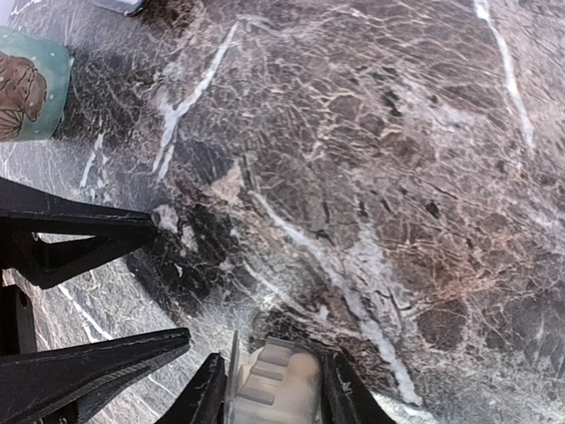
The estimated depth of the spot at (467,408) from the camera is 3 inches.
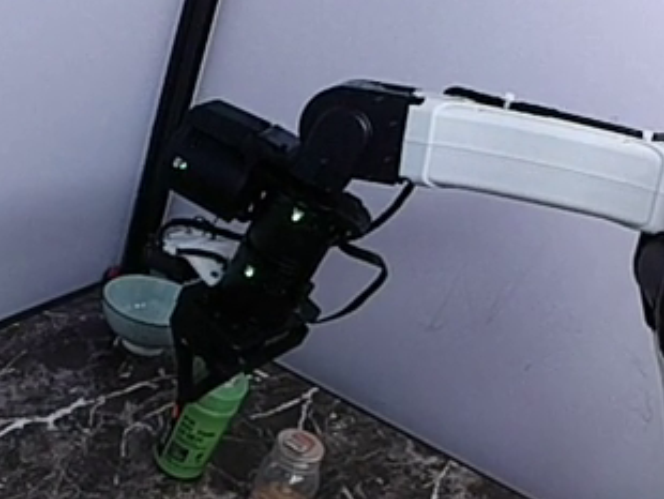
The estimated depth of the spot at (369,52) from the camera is 32 inches.
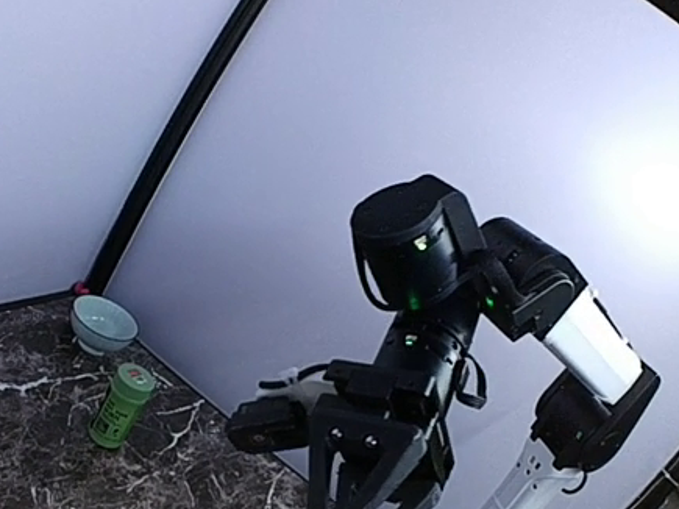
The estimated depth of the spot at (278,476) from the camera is 30 inches.
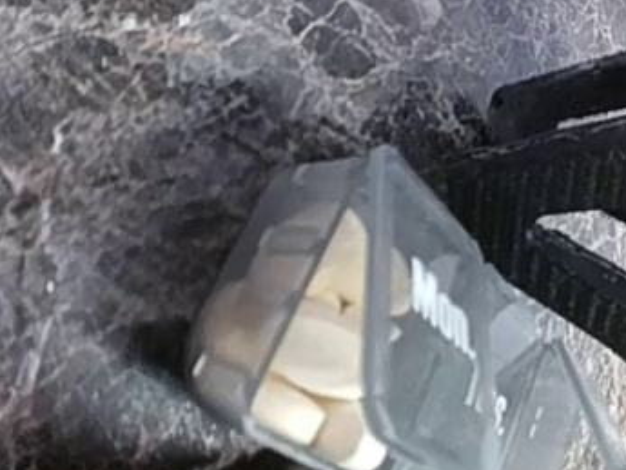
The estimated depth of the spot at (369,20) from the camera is 4 inches.
